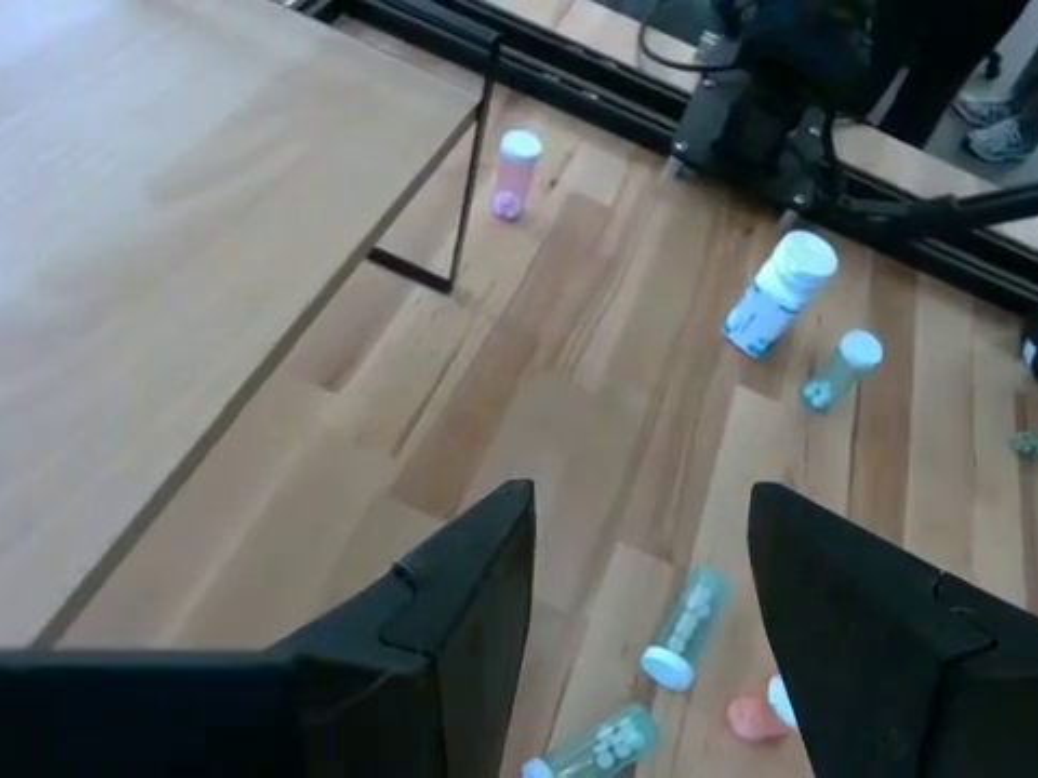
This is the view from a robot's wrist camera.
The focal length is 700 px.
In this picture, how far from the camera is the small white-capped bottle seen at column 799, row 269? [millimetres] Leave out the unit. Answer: 435
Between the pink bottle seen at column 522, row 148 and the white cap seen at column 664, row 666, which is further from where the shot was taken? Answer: pink bottle
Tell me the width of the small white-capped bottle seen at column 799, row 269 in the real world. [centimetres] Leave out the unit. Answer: 3.6
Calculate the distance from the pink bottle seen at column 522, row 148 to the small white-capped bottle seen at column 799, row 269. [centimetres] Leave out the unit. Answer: 19.7
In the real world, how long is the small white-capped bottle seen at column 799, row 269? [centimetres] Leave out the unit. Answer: 9.1
